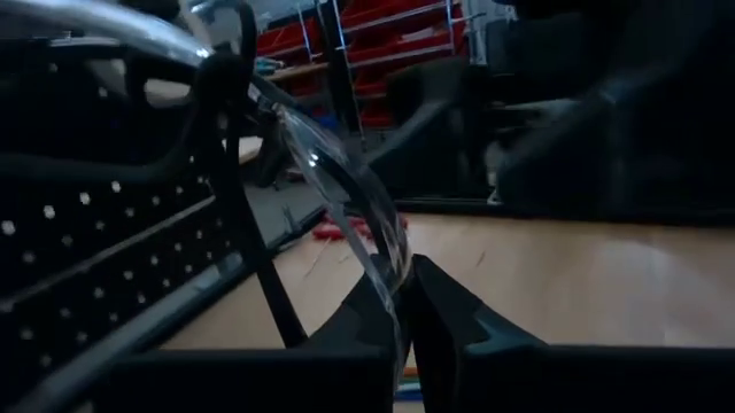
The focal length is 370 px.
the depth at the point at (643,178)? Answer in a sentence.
The camera is separated from the point at (643,178) by 10.2 cm.
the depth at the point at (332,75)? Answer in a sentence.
The camera is separated from the point at (332,75) by 371.5 cm.
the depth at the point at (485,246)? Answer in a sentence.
The camera is separated from the point at (485,246) by 48.4 cm.
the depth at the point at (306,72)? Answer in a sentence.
The camera is separated from the point at (306,72) by 383.0 cm.
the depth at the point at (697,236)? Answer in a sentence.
The camera is separated from the point at (697,236) by 41.0 cm.
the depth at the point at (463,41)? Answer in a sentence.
The camera is separated from the point at (463,41) by 312.0 cm.
